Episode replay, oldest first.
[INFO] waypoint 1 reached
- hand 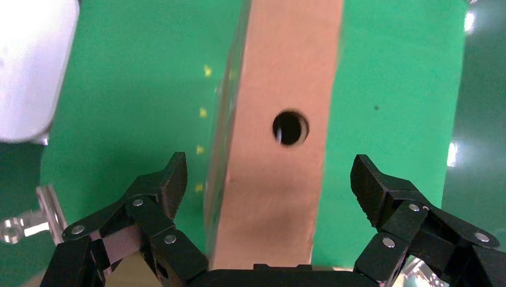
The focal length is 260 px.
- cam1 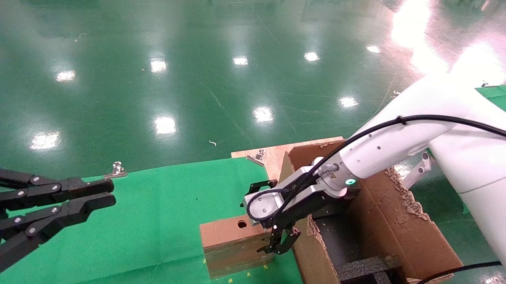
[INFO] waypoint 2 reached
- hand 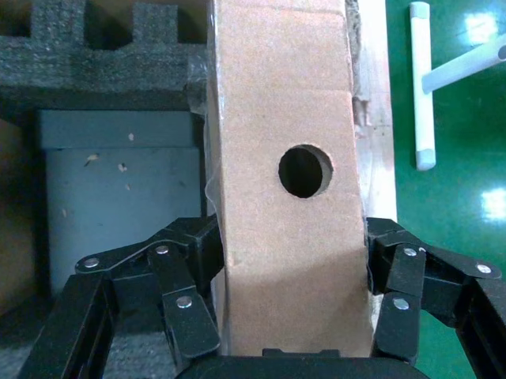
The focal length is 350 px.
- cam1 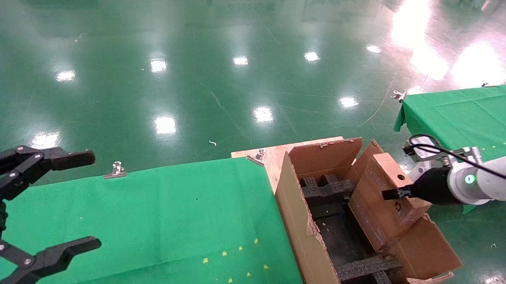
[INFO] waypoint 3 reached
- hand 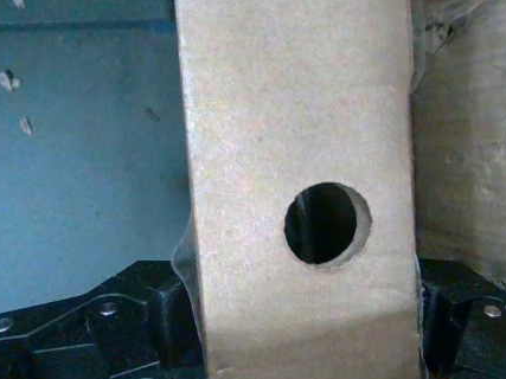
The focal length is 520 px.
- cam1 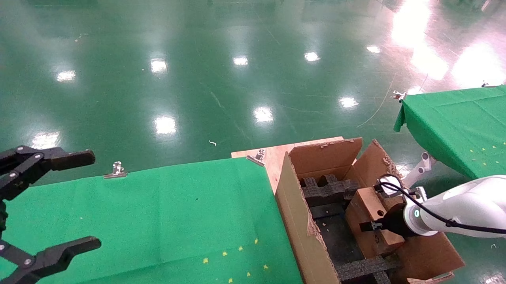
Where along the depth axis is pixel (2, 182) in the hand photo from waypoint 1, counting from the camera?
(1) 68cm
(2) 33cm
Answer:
2
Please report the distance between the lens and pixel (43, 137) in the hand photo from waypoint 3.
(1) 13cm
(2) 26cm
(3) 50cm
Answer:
2
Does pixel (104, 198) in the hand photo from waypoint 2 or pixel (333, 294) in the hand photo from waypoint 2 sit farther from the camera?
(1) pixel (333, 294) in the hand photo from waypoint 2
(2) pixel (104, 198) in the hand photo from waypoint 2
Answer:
2
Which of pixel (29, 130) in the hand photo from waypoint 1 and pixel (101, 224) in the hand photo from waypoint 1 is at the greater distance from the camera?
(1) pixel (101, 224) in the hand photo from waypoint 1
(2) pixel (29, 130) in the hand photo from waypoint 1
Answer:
2
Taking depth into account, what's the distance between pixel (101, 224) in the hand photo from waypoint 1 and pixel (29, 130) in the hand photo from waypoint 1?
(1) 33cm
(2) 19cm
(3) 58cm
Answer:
1
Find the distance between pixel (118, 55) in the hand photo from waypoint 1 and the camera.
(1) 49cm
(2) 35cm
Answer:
2
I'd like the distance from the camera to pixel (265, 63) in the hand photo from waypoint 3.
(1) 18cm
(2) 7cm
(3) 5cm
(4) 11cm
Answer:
4
